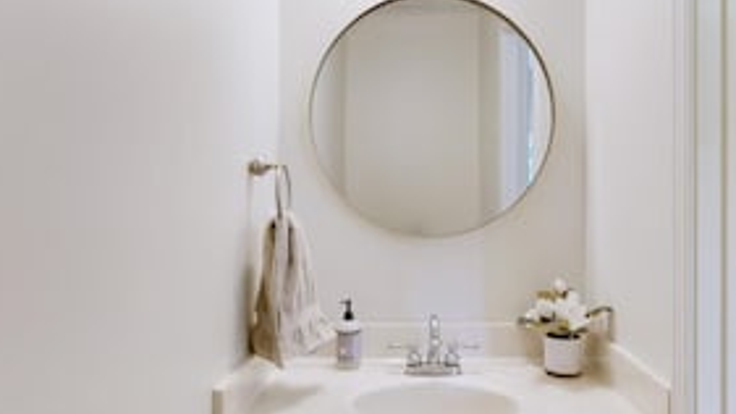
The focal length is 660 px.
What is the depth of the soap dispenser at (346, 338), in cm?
186.6
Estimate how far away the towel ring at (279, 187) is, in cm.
173.3
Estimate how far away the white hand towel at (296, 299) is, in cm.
157.9
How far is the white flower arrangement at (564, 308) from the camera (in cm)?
182.2
